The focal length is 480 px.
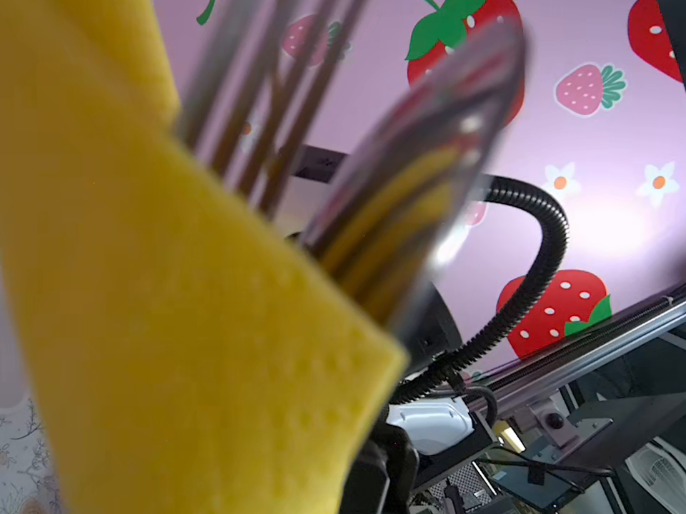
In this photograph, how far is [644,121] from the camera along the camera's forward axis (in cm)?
77.2

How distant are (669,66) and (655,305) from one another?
12.73 inches

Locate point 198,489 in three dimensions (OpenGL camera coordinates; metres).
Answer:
(-0.021, -0.030, -0.065)

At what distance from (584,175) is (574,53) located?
0.16 metres

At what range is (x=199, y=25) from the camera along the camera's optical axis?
634 mm

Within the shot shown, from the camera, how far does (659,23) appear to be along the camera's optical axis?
74.1 cm

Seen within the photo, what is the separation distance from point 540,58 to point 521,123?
0.275ft

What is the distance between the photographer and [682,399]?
686mm

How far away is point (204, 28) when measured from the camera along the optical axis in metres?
0.64

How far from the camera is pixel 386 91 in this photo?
27.52 inches

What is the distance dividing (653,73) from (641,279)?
0.28 m

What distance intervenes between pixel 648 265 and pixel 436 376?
71.1cm

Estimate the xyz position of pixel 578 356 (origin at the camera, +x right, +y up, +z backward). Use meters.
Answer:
(0.339, -0.139, -0.815)

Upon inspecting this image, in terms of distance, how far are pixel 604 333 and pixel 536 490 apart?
0.29 metres

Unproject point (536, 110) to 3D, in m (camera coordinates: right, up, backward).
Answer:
(0.261, 0.195, -0.741)

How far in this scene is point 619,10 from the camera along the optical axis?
2.386ft

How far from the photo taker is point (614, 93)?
0.75 metres

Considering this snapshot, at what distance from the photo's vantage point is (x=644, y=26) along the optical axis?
738 mm
